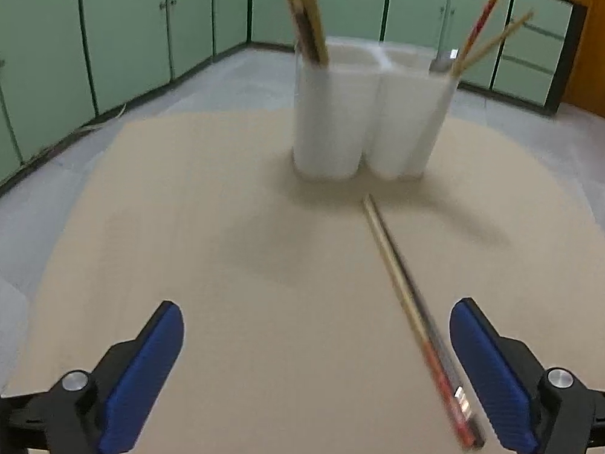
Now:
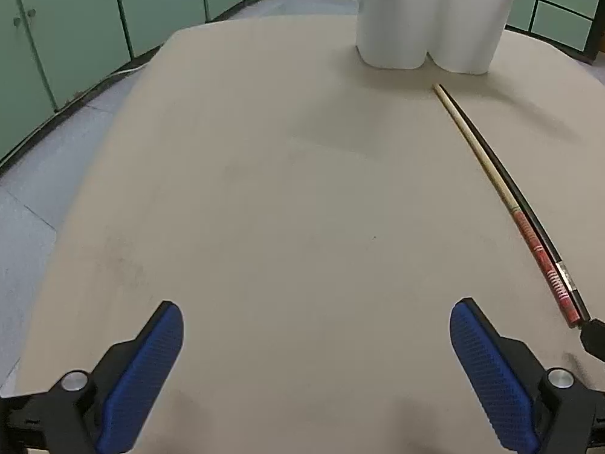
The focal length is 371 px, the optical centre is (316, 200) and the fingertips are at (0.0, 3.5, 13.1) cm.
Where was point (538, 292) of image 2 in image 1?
[440, 416]
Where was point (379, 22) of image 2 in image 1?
[311, 136]
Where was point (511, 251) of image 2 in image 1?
[419, 378]
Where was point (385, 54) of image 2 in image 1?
[319, 164]
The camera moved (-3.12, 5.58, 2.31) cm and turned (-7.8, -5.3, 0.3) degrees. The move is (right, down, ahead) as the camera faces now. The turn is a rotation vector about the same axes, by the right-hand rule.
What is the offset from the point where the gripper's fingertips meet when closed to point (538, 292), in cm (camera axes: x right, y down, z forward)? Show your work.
In image 1: (440, 416)
Lens distortion: too large to triangulate
Estimated depth ~ 17.3 cm
Right of the camera ~ 12.2 cm
Down from the camera ~ 5.1 cm
Offset = (right, down, depth) - fingertips = (12.2, 5.1, 17.3) - (0.0, 3.5, 13.1) = (12.2, 1.6, 4.2) cm
Between the fingers? no
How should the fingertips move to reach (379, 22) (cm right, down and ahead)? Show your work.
In image 1: (311, 136)
Lens distortion: too large to triangulate
Estimated depth ~ 30.1 cm
Right of the camera ~ 5.6 cm
Down from the camera ~ -15.9 cm
Offset = (right, down, depth) - fingertips = (5.6, -15.9, 30.1) - (0.0, 3.5, 13.1) = (5.6, -19.4, 17.0) cm
Between the fingers? no
